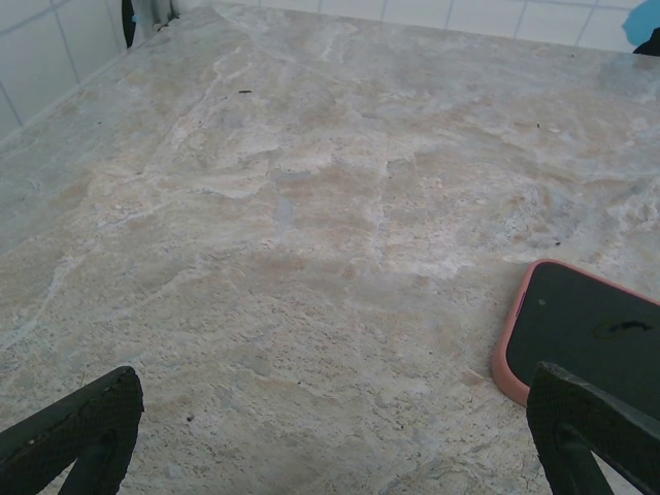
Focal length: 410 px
Q: distance left right from fingers to the pink-cased phone at (588, 320)? No need to be exact. Don't use digits.
A: right by ten centimetres
Q: Going 9 centimetres along the direction the fingers point: short of the pink-cased phone at (588, 320) still? (yes/no)
A: no
